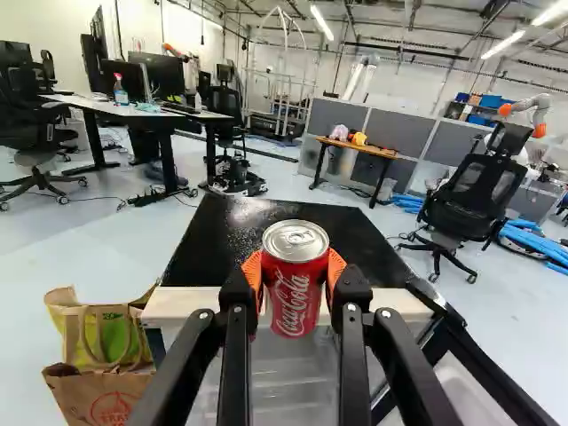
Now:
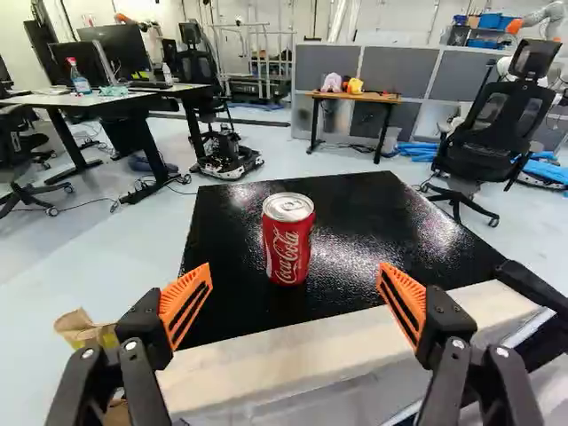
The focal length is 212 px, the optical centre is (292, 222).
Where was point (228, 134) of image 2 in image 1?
[240, 160]
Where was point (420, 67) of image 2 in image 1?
[418, 132]
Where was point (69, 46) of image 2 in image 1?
[118, 64]
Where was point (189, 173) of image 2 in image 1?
[197, 188]
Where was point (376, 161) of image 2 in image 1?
[371, 206]
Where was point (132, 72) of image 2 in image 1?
[168, 95]
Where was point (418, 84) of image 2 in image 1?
[415, 146]
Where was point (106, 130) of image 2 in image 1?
[131, 138]
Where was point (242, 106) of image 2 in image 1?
[259, 138]
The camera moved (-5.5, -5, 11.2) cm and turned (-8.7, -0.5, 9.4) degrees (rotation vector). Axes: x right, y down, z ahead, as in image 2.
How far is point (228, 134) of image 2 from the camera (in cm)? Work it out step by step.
Match in image 1: (240, 160)
Lens distortion: small
With the camera's turn undone = (240, 160) rotated by (8.7, 0.5, -9.4) degrees = (226, 133)
Disparity in x = 226 - 228 = -2 px, too small to triangulate
Depth ~ 208.6 cm
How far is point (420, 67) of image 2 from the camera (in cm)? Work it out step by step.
Match in image 1: (418, 132)
Lens distortion: small
With the camera's turn undone = (418, 132) rotated by (8.7, 0.5, -9.4) degrees = (411, 68)
Disparity in x = 411 - 420 = -9 px, too small to triangulate
Depth ~ 242.4 cm
